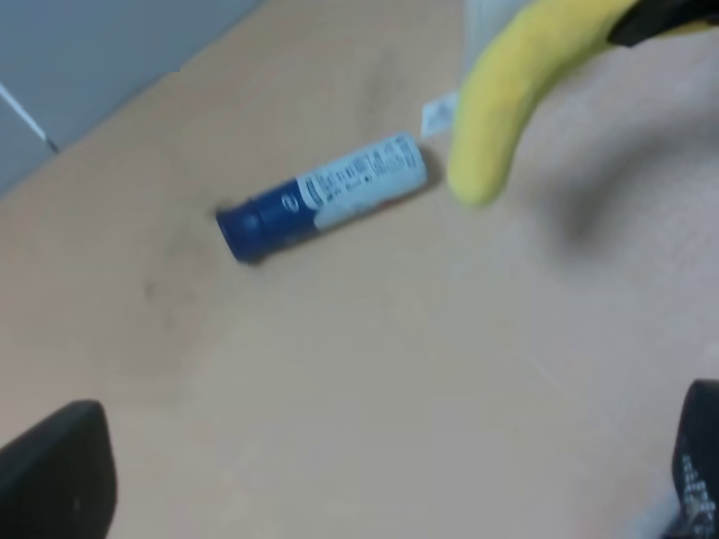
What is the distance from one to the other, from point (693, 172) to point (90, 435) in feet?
1.927

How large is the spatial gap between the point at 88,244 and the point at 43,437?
0.539 m

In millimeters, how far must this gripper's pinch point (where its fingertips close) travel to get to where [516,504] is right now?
403

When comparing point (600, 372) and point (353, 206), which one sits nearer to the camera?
point (600, 372)

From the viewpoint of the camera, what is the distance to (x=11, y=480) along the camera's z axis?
0.306ft

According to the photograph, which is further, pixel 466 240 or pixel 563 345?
pixel 466 240

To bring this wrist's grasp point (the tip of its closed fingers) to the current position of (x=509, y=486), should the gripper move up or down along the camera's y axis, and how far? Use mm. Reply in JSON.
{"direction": "down", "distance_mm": 124}

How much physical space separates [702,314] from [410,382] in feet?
0.770

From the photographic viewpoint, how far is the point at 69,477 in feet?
0.352

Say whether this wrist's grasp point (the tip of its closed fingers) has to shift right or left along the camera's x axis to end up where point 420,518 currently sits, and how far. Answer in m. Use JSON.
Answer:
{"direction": "right", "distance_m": 0.035}

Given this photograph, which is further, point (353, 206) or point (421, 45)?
point (421, 45)

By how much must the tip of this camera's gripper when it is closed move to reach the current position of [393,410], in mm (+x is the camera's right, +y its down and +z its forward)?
(18, 75, 398)

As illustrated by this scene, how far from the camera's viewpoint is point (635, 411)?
0.510 metres

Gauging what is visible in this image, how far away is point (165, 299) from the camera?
0.577 m

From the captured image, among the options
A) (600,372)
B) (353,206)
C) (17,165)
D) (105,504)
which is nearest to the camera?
(105,504)

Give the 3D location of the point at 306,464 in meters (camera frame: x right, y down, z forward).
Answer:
(-0.045, 0.142, 0.509)

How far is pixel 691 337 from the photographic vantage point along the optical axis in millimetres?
531

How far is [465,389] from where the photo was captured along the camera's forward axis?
20.69 inches

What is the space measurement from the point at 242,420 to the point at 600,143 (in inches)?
15.28

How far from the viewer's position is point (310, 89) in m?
0.655

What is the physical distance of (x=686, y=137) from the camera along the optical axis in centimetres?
60.4

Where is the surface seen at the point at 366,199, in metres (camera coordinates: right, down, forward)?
(0.001, -0.062, 0.564)

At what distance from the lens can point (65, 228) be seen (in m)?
0.612

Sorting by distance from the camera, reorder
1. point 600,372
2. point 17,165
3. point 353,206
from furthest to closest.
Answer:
1. point 17,165
2. point 353,206
3. point 600,372

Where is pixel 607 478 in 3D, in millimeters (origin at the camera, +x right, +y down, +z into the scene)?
(173, 147, 492)

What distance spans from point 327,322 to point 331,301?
1.9 cm

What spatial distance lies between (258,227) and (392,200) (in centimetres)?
12.3
